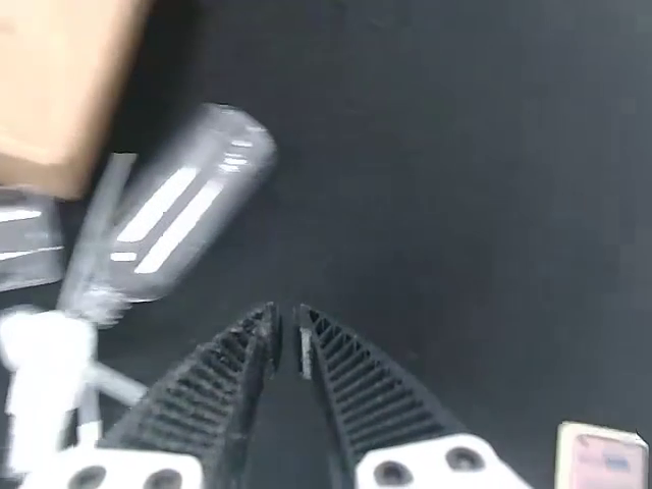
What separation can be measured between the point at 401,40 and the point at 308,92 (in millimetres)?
79

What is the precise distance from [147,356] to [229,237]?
0.07 metres

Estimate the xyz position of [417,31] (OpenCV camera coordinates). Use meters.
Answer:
(0.064, -0.137, 0.305)

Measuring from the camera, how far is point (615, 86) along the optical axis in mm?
368

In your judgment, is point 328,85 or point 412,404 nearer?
point 412,404

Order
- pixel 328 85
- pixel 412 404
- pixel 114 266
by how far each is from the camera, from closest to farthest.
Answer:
1. pixel 412 404
2. pixel 114 266
3. pixel 328 85

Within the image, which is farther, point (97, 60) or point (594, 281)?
point (594, 281)

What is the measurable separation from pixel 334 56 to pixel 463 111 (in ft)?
0.31

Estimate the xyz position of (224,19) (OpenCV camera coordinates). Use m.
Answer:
(-0.053, -0.122, 0.257)

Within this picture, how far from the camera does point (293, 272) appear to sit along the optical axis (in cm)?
25.0

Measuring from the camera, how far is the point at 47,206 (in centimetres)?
21.1

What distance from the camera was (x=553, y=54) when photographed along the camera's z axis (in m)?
0.35

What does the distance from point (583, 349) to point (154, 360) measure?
10.90 inches

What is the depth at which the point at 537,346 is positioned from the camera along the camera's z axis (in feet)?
0.99

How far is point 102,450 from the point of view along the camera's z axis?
76 mm

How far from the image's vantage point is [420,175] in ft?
0.95

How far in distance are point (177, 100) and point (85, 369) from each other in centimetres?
13.9

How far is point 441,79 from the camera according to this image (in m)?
0.31

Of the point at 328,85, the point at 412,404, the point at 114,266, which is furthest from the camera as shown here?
the point at 328,85

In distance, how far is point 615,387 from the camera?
32.3 centimetres

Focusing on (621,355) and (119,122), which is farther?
(621,355)

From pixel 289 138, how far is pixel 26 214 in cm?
13.4

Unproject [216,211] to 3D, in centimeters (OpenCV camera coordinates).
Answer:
(-5.2, -1.4, 23.2)
